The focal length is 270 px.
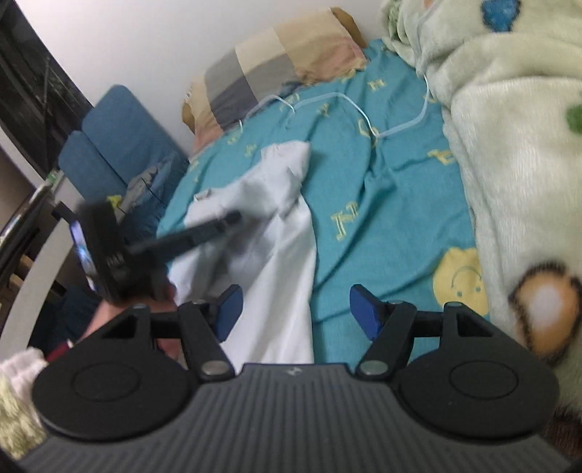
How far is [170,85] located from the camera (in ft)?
3.528

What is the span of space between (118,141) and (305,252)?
1.354 m

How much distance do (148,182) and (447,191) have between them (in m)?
1.095

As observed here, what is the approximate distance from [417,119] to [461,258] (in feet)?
0.876

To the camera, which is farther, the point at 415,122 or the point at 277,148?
the point at 277,148

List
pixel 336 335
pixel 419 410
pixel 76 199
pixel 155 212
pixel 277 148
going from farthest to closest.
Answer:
pixel 76 199 → pixel 155 212 → pixel 277 148 → pixel 336 335 → pixel 419 410

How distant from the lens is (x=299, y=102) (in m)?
0.705

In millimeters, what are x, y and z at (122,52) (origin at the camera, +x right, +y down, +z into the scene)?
(-854, -853, 913)

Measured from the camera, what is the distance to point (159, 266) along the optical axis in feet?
0.690

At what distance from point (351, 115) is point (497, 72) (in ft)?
1.313

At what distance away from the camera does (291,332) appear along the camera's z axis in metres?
0.237

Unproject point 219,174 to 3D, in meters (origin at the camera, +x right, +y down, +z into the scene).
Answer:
(-0.194, -0.130, 0.657)

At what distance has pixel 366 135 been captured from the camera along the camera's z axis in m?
0.438

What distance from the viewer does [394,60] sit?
588 mm

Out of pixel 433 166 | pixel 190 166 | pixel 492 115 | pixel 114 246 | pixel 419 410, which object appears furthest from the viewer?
pixel 190 166

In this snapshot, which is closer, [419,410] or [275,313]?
[419,410]

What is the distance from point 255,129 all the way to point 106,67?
1.027 m

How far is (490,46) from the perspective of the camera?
0.139m

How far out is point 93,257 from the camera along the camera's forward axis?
0.545 feet

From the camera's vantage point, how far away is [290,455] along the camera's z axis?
3.2 centimetres

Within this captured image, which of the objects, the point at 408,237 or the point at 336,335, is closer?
the point at 336,335

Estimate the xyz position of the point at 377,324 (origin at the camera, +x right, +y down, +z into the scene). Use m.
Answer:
(0.032, 0.039, 0.098)

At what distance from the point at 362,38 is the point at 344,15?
0.127 meters
